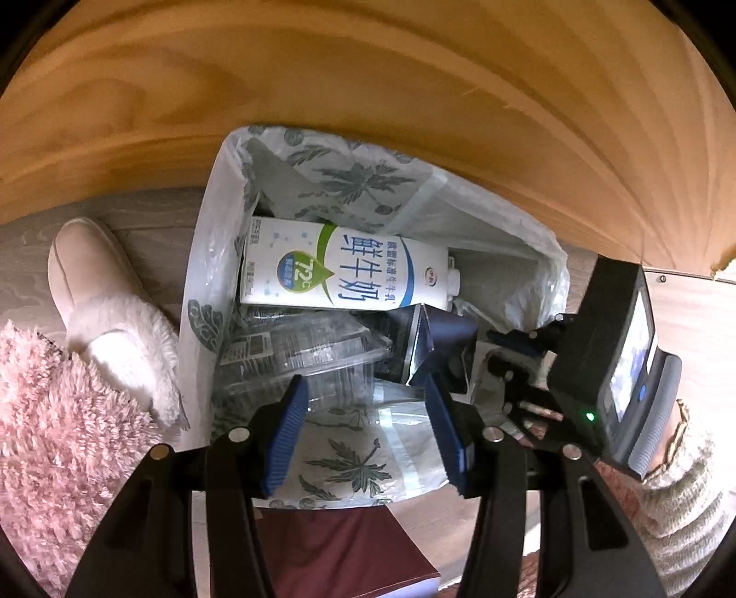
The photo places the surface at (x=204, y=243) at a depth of 0.102 m.
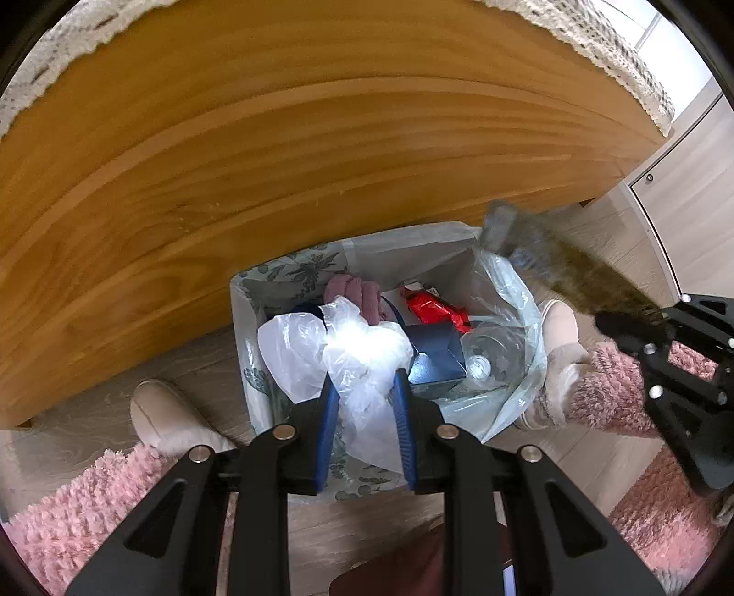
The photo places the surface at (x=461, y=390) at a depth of 0.282 m.
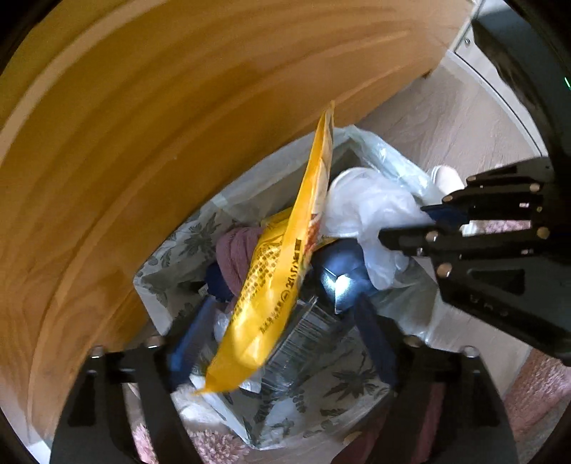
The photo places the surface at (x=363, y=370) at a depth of 0.155 m.
